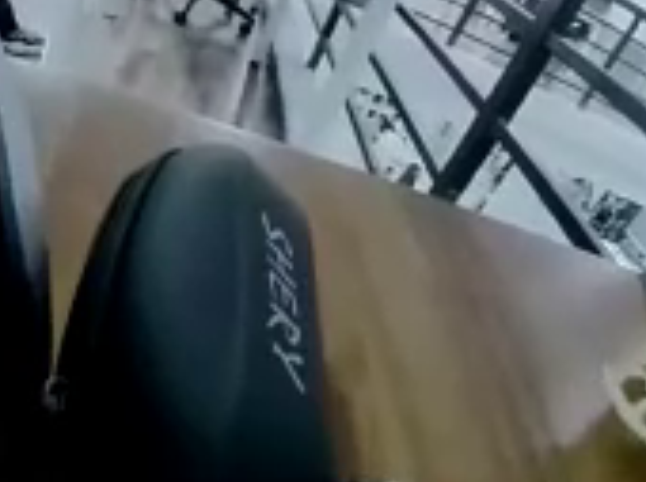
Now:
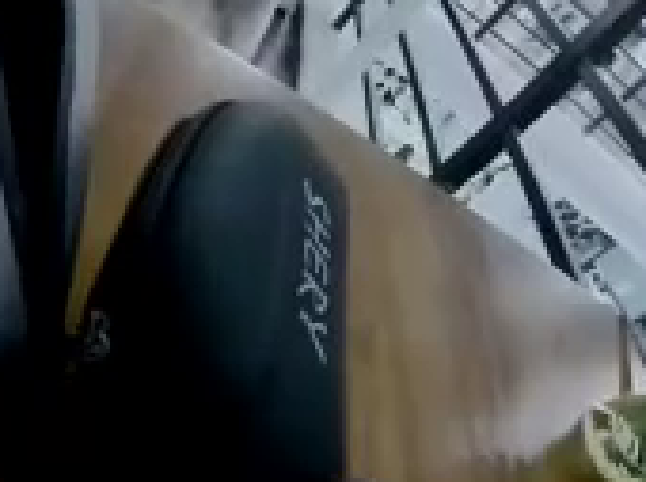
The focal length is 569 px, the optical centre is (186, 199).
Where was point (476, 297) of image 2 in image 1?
[478, 292]
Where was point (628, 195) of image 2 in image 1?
[638, 156]
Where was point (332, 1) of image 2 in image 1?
[301, 43]
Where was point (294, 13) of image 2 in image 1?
[267, 63]
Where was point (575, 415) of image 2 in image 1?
[609, 389]
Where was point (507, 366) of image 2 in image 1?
[523, 352]
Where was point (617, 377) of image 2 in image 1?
out of view
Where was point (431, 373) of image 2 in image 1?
[436, 378]
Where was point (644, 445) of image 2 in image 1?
out of view
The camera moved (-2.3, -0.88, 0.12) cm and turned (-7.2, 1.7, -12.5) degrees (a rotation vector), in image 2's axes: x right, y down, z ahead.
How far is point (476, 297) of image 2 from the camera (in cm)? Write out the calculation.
Match in image 1: (478, 292)
Lens distortion: too large to triangulate
Depth by eye ≈ 27.5 cm
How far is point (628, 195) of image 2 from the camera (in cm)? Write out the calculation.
Match in image 1: (638, 156)
Lens distortion: too large to triangulate
Depth by eye ≈ 331.5 cm
